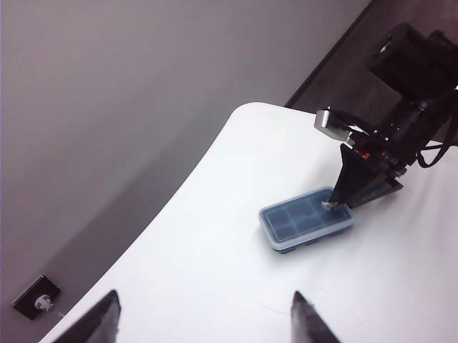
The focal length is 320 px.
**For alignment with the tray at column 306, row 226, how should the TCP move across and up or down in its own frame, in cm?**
It's 10.1 cm to the right and 19.0 cm down in the gripper's frame.

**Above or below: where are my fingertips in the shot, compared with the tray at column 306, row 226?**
In the shot, the fingertips are below the tray at column 306, row 226.

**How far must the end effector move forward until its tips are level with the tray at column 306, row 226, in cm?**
27.6 cm.

